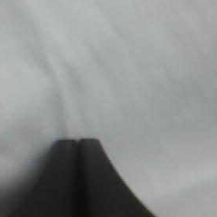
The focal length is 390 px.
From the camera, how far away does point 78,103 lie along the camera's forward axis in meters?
0.129

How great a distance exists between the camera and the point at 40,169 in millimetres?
122

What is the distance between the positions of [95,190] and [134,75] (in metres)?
0.060

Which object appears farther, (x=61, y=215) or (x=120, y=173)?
(x=120, y=173)

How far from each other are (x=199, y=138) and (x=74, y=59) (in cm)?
6.1

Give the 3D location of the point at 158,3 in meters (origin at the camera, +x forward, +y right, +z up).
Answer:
(0.143, 0.018, 0.039)

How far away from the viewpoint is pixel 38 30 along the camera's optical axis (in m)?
0.121

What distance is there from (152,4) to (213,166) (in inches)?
2.65

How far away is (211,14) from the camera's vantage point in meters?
0.155

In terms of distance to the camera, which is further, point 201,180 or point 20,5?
point 201,180

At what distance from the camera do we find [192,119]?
154mm

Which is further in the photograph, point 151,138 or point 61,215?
point 151,138

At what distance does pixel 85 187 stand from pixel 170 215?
0.067 metres

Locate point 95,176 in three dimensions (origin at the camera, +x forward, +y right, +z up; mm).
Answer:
(95, -3, -16)

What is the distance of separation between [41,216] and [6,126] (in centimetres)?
4.6

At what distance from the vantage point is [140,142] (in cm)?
14.3

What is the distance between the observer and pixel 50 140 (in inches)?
4.87

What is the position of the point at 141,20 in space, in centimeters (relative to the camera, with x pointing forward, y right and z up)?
(14.0, 1.2, 3.2)

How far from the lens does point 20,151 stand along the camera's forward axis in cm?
11.9

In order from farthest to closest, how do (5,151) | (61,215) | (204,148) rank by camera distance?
(204,148), (5,151), (61,215)

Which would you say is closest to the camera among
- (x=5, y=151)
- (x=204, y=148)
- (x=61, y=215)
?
(x=61, y=215)

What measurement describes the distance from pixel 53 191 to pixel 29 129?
3.7 centimetres

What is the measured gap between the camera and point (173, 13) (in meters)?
0.146
